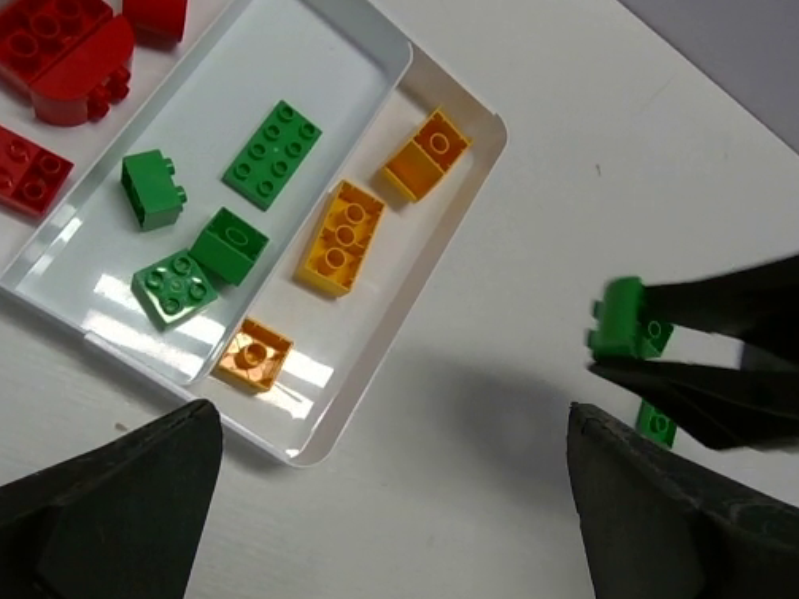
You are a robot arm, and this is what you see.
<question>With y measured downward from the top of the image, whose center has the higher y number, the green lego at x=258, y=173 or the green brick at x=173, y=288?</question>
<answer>The green brick.</answer>
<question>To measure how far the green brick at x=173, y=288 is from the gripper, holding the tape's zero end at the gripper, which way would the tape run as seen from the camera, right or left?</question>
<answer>Left.</answer>
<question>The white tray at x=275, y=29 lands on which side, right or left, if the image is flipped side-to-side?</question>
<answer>Right.</answer>
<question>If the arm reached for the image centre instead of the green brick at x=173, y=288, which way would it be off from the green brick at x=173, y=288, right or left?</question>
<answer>Right.</answer>
